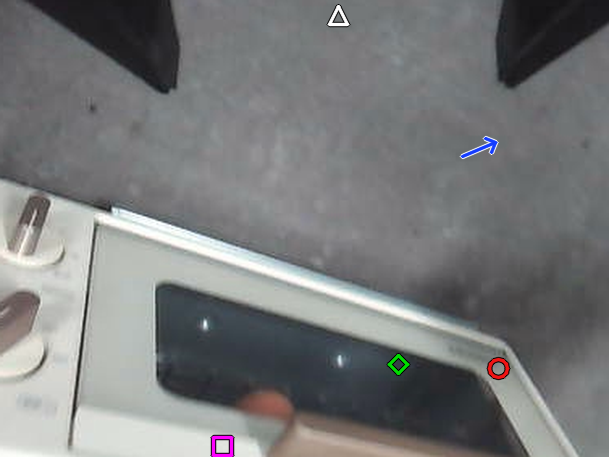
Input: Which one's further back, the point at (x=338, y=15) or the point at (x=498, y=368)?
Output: point at (x=498, y=368)
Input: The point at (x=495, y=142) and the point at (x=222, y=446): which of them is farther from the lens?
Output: point at (x=495, y=142)
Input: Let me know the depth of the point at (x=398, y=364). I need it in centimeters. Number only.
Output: 50.7
